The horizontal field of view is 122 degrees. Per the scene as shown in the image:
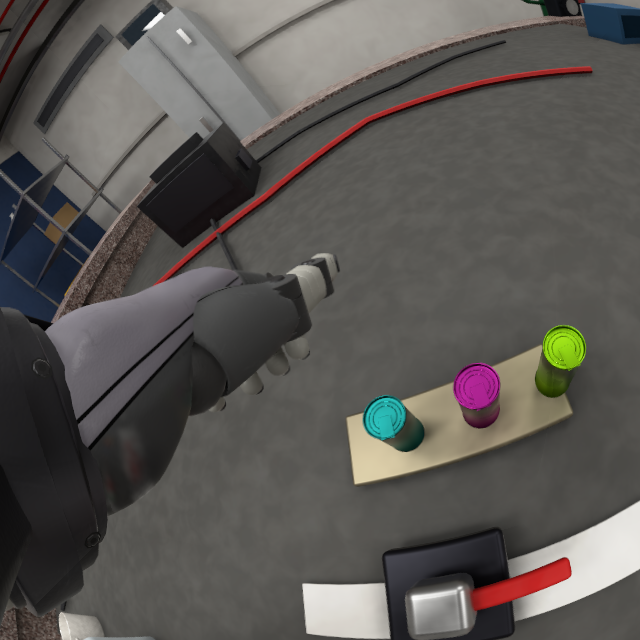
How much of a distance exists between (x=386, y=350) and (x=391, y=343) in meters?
0.013

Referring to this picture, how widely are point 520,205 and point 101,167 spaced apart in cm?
480.1

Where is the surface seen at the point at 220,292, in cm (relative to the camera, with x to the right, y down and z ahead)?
(-3.0, -0.8, 8.8)

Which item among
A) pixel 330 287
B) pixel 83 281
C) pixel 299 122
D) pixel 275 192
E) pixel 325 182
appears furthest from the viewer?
pixel 299 122

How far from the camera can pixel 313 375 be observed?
19.12 inches

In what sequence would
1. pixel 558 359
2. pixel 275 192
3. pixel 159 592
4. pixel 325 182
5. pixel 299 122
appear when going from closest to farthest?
pixel 558 359, pixel 159 592, pixel 325 182, pixel 275 192, pixel 299 122

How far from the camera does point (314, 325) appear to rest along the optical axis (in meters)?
0.546

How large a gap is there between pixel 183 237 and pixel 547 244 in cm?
132.0

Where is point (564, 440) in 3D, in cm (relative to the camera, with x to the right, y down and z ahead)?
(27.4, 13.5, 24.0)

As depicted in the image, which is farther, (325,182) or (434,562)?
(325,182)

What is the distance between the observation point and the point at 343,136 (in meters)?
0.950

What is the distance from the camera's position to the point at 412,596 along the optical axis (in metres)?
0.172

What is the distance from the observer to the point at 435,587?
17.0 centimetres

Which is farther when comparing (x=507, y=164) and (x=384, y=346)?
(x=507, y=164)

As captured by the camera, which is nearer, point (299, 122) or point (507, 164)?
point (507, 164)

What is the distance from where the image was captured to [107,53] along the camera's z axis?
1922 mm

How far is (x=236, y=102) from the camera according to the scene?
2.326 metres

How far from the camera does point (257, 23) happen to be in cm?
209.5

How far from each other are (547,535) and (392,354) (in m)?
0.324

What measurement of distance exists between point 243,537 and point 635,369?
598 millimetres

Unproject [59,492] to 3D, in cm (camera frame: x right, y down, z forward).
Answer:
(-3.8, 2.5, 2.7)

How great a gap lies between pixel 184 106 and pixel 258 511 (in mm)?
3305

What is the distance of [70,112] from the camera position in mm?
2338
